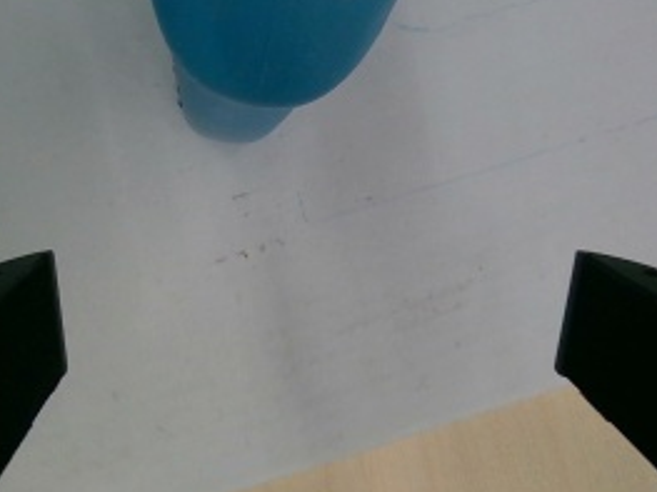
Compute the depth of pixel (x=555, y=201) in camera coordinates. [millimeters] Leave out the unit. 284
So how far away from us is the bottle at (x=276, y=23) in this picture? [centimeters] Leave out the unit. 9.0
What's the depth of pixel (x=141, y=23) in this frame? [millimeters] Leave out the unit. 232
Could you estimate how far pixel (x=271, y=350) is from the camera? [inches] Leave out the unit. 10.4
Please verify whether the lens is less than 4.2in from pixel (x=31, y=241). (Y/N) N.
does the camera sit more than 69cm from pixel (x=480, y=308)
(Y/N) N.
